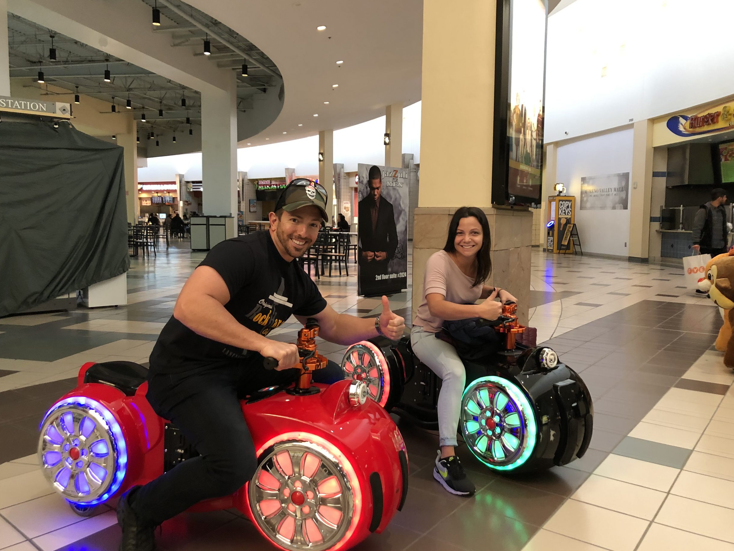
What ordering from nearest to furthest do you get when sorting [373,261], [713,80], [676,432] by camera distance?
[676,432]
[373,261]
[713,80]

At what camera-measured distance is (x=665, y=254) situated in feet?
57.4

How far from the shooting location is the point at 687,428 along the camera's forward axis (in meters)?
3.43

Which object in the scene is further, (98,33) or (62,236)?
(98,33)

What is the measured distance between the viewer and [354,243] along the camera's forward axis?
73.4 feet

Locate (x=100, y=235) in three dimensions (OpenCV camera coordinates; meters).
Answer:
(-3.55, -0.52, 7.33)

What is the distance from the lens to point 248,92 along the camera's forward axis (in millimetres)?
22482

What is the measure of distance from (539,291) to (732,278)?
5.14 meters

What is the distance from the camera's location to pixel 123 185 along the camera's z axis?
25.1ft

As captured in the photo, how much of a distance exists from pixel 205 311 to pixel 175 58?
14622 mm

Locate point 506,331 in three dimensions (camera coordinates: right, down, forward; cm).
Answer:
(68, 27, 270)

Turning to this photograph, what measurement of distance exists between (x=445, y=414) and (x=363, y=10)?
9.32 m

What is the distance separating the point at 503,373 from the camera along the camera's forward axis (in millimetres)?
2585

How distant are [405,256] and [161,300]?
12.8 feet

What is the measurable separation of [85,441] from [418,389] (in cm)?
170

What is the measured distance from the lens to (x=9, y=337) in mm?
5701

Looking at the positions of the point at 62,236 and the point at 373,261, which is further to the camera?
the point at 373,261

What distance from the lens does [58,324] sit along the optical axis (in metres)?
6.42

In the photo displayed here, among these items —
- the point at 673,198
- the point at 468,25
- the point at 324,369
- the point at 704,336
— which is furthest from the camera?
the point at 673,198

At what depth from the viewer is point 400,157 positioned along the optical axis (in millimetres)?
18340

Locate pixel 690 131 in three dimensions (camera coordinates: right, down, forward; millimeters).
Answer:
(9166, -4075, 15689)

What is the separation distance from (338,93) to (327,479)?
16.5 metres

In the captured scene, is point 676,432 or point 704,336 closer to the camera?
point 676,432
